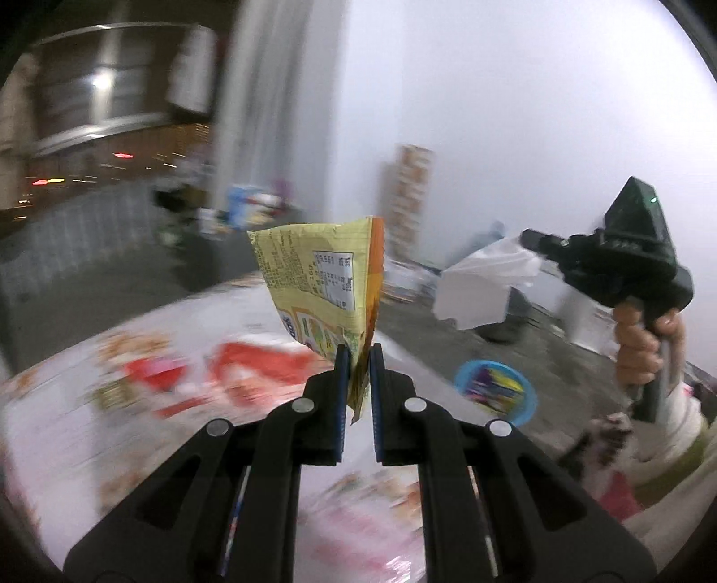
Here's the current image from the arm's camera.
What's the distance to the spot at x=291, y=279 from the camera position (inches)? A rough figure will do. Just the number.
5
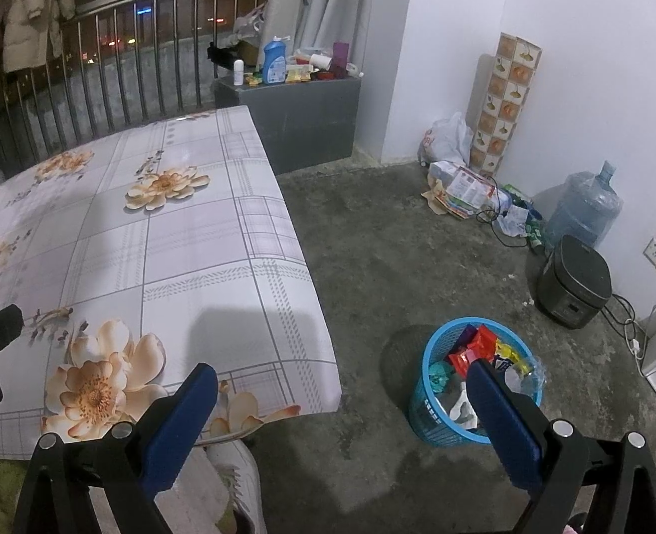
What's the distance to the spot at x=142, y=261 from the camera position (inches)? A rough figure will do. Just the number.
10
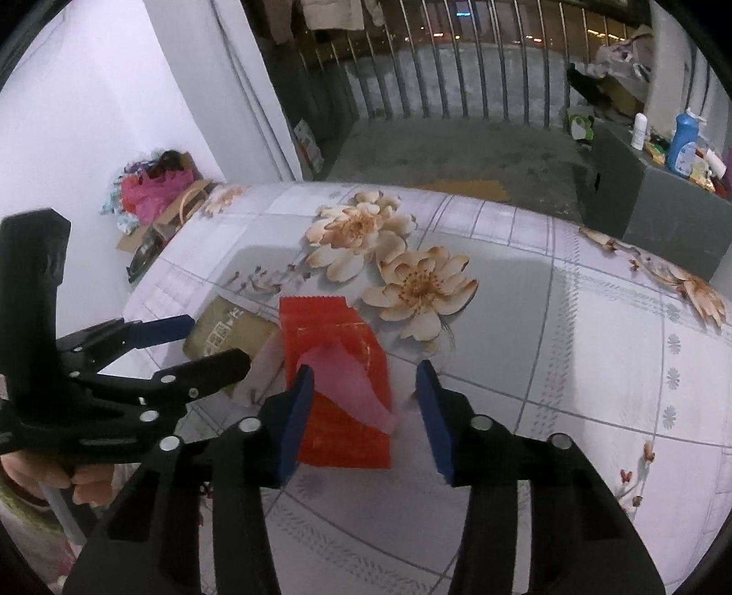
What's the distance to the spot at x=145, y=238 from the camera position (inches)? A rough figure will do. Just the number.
37
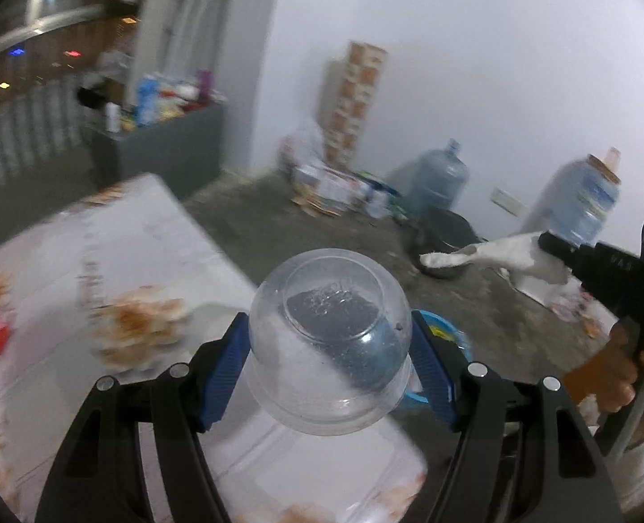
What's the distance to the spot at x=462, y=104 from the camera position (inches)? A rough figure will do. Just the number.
43
